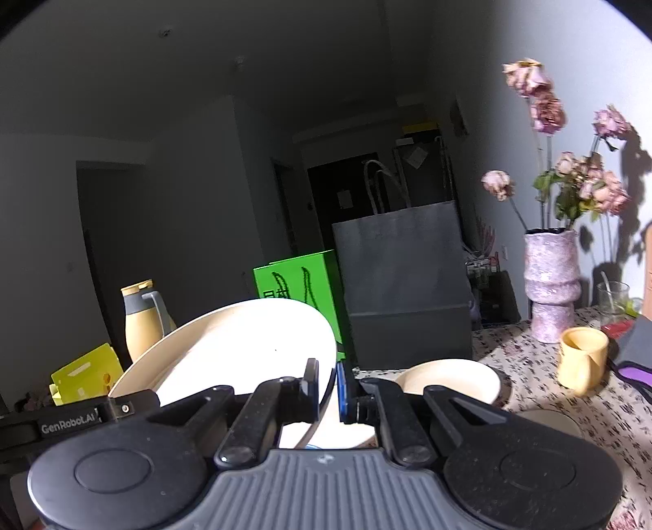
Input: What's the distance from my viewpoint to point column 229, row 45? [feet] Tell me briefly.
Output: Roughly 5.7 ft from the viewpoint.
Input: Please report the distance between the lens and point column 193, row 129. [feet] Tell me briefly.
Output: Approximately 8.9 ft.
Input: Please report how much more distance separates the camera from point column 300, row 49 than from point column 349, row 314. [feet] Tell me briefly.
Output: 4.5 ft farther.
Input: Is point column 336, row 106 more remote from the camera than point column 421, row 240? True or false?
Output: True.
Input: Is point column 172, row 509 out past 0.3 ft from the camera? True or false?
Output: False.
